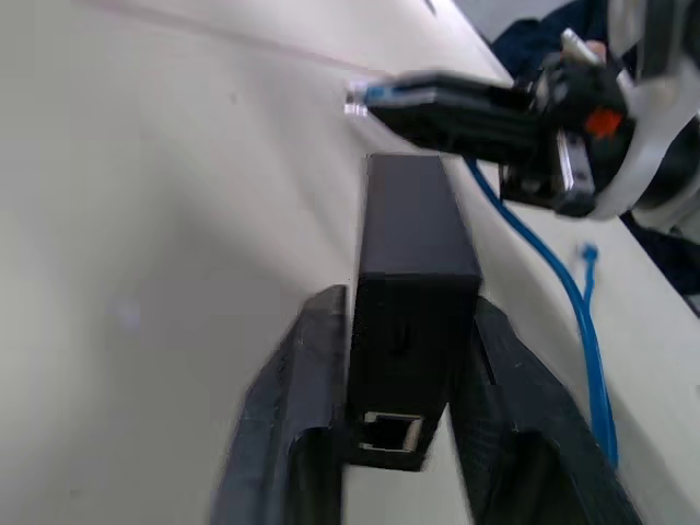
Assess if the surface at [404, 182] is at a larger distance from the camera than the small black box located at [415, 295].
Yes
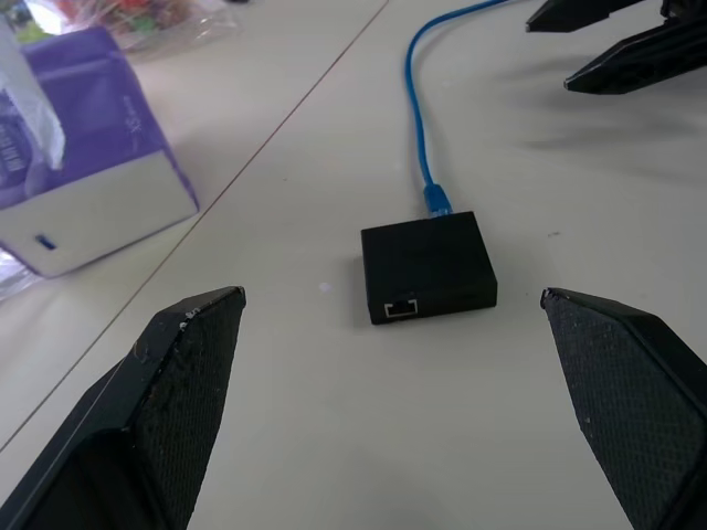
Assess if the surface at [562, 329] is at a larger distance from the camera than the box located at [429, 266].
No
